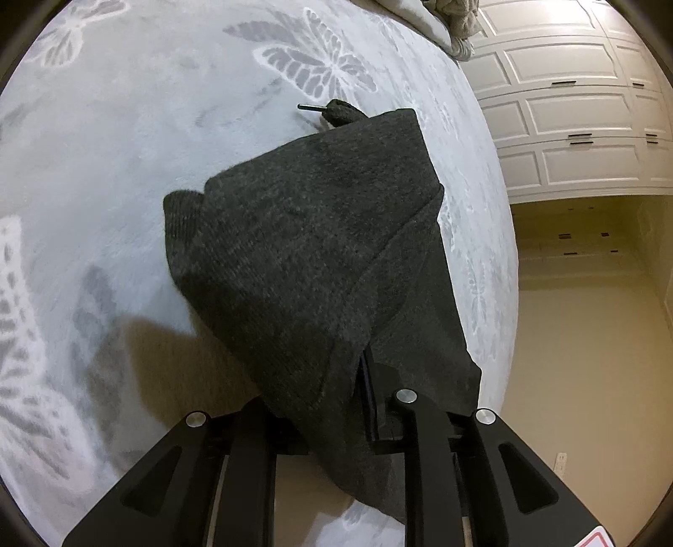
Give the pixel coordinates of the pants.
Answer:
(311,253)

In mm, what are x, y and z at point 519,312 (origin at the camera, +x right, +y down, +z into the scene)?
(2011, 331, 2368)

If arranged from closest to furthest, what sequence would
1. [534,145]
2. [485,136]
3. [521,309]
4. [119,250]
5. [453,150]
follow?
[119,250]
[453,150]
[485,136]
[534,145]
[521,309]

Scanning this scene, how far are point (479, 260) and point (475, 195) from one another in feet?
0.455

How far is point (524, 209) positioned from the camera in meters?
3.348

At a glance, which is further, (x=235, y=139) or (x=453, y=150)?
(x=453, y=150)

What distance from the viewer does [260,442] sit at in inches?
2.37

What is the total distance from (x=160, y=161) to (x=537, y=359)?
2.710 meters

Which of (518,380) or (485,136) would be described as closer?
(485,136)

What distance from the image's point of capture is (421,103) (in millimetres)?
284

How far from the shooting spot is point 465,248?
0.339 metres

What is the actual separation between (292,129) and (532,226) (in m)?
4.624

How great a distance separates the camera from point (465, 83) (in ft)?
2.611

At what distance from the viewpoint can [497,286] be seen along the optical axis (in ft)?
1.871

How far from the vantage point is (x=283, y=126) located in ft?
0.367

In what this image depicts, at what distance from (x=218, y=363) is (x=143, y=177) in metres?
0.072

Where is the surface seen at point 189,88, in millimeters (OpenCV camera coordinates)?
(-62, -81, 72)

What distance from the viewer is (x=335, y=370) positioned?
0.087 m
